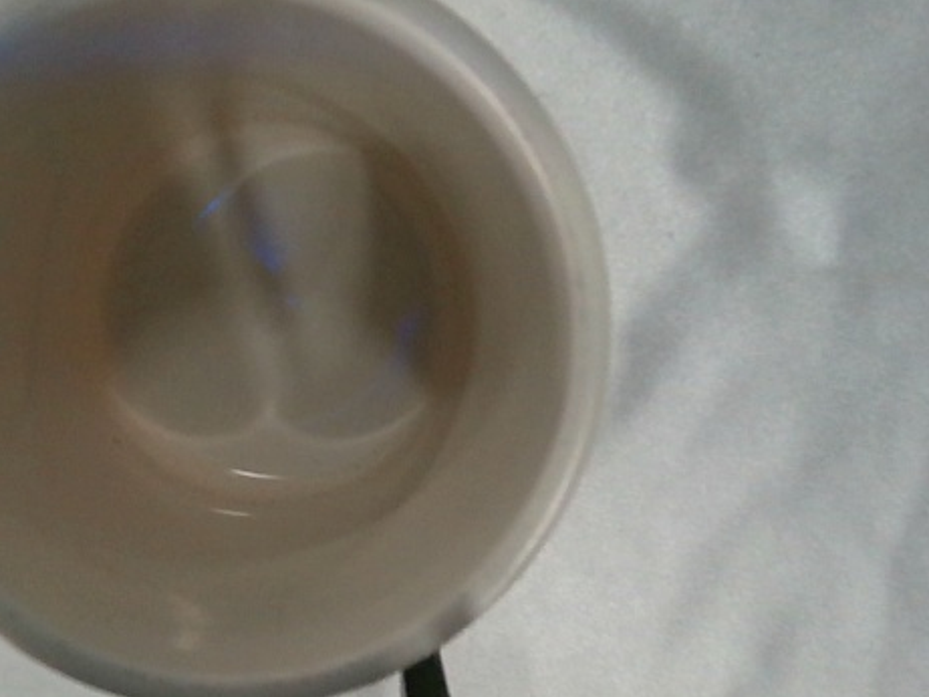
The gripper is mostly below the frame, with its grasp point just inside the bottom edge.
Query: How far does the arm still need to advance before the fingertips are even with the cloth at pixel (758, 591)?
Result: 34 millimeters or so.
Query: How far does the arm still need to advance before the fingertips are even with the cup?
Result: 17 millimeters or so.
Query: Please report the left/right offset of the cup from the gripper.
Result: Should be 18 millimeters to the left.
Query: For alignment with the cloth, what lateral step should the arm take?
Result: Best guess: 114 millimeters to the right.
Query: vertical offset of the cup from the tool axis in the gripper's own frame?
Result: Go 77 millimeters up.
